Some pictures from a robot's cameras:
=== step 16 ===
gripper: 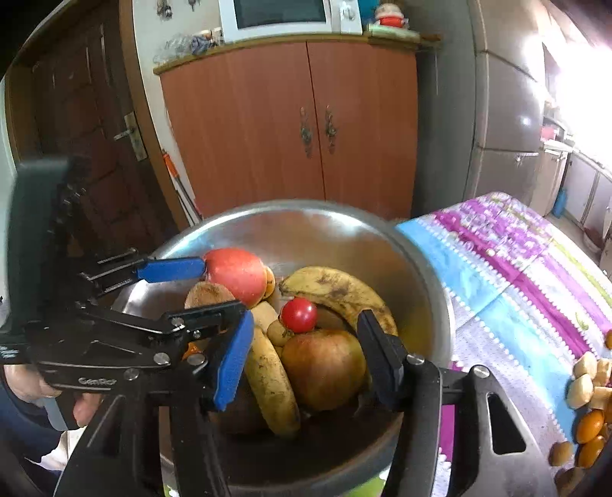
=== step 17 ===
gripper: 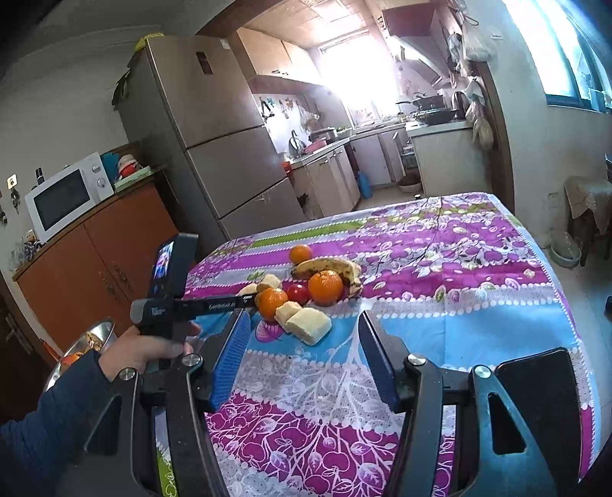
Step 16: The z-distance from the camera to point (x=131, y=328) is 3 inches.
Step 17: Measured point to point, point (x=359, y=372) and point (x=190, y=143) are 40 inches apart.
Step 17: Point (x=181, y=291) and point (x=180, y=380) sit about 8 inches from each other.
